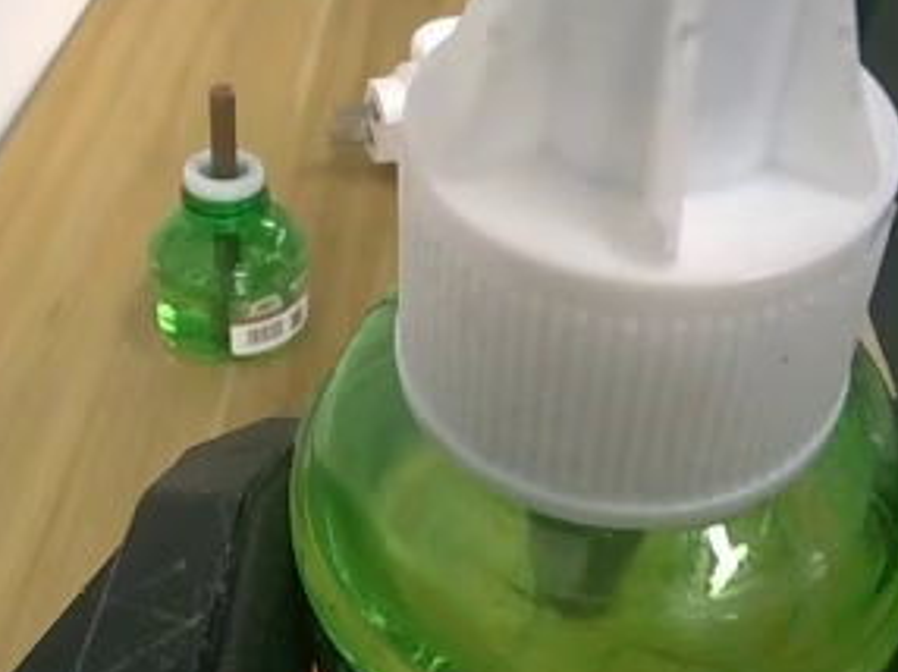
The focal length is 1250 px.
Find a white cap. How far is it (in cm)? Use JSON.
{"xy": [657, 152], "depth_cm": 5.8}
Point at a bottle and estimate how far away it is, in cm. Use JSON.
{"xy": [607, 516], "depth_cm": 6.7}
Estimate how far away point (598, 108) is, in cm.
5.8
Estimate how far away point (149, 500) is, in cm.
7.7
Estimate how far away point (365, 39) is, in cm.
52.0
